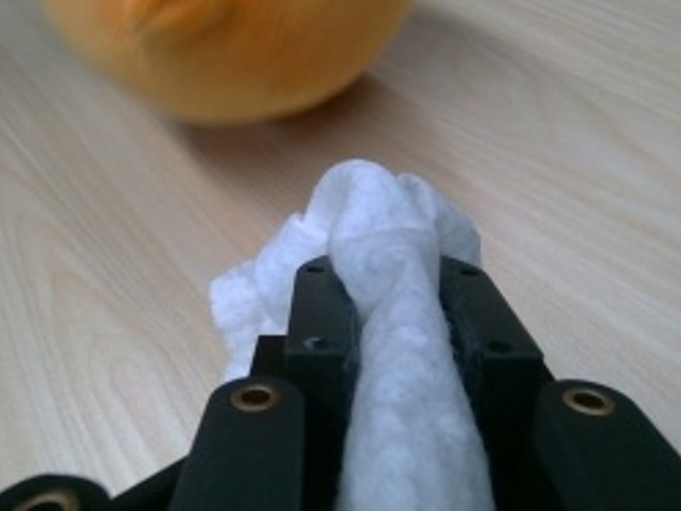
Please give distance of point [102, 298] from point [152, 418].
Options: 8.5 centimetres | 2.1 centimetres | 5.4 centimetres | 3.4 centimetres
5.4 centimetres

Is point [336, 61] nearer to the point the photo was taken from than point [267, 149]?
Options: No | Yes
Yes

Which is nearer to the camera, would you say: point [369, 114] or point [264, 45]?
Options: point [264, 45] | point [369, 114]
point [264, 45]

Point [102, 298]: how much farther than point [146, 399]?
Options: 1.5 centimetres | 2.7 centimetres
2.7 centimetres

